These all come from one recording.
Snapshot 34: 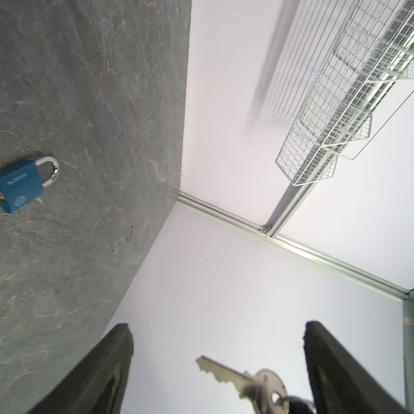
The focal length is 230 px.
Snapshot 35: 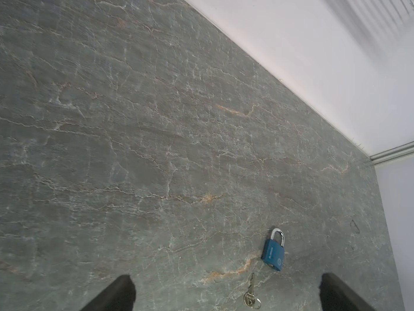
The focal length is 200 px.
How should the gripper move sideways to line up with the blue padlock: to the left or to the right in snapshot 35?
right
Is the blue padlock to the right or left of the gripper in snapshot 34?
left
